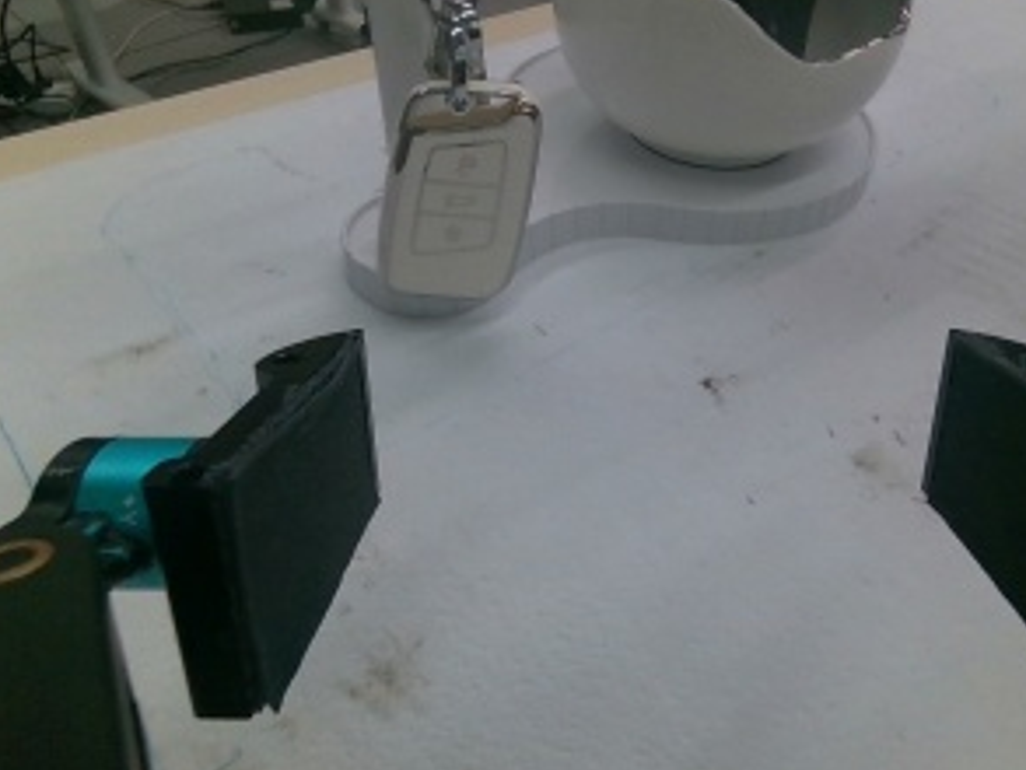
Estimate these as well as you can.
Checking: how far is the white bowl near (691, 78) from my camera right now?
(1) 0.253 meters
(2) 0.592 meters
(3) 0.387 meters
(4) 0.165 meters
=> 1
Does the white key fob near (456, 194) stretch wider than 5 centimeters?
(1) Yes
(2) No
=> 2
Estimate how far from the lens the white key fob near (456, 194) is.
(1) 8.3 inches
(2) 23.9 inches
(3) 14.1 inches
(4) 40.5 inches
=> 1
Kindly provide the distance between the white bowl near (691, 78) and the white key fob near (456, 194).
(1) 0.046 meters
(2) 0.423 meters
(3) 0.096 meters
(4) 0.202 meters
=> 3
